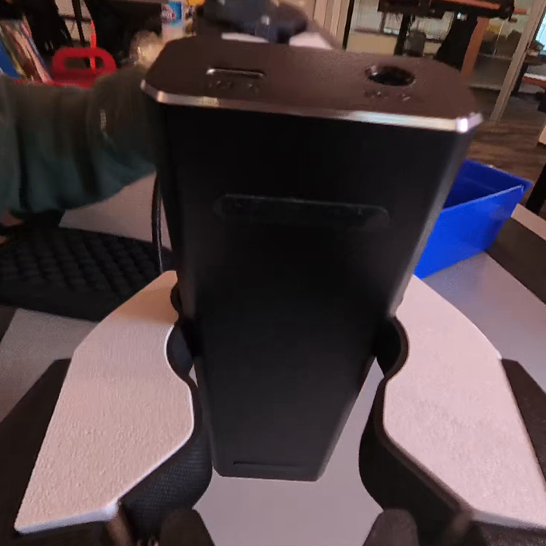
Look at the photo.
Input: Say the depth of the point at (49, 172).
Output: approximately 39.4 cm
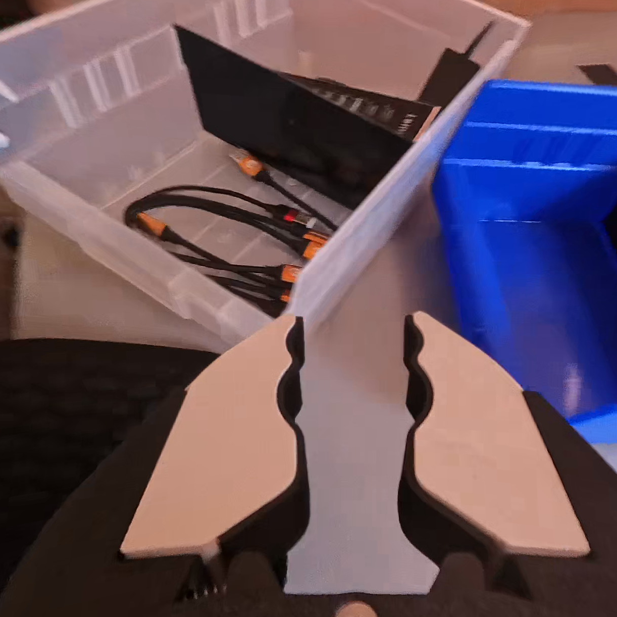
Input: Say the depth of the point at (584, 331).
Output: approximately 26.7 cm
